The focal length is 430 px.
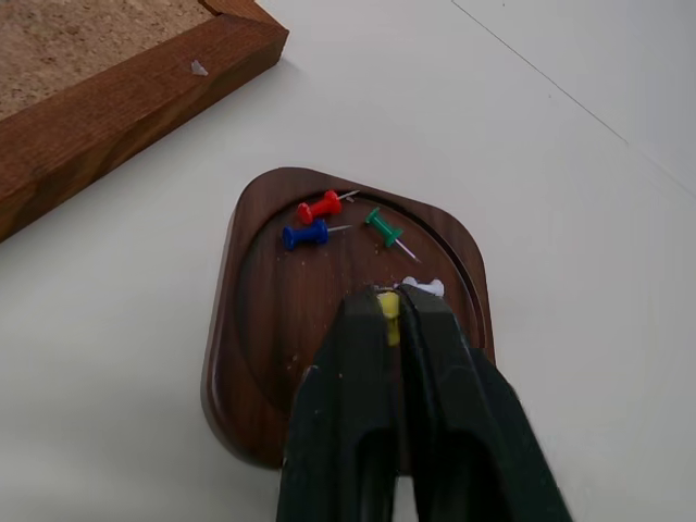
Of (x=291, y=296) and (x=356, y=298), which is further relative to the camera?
(x=291, y=296)

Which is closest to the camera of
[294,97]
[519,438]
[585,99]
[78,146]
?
[519,438]

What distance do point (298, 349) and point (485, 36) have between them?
0.227 metres

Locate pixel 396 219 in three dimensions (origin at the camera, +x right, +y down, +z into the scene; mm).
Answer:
(20, -16, 157)

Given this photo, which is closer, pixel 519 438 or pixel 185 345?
pixel 519 438

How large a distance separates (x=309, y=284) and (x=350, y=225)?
0.028m

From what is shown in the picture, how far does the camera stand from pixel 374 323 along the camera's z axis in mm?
75

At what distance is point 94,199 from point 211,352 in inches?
2.17

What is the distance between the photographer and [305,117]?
0.543 feet

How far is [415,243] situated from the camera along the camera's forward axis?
156 millimetres

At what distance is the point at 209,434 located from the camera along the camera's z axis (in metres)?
0.109

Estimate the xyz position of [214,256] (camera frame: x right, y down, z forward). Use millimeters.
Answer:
(-39, -2, 131)

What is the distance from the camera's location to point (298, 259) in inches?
5.26

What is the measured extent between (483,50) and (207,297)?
0.216m

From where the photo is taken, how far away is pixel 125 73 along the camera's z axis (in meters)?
0.126

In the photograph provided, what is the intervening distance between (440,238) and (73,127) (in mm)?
121

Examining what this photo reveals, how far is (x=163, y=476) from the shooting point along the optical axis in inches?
3.90

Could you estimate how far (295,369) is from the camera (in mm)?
121

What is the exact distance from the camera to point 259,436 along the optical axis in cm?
10.9

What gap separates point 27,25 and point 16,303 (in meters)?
0.081

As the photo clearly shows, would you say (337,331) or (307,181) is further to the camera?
(307,181)

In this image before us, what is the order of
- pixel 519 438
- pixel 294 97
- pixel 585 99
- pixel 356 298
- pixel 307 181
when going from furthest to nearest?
1. pixel 585 99
2. pixel 294 97
3. pixel 307 181
4. pixel 356 298
5. pixel 519 438

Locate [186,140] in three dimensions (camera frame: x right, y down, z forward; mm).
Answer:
(-51, -40, 141)
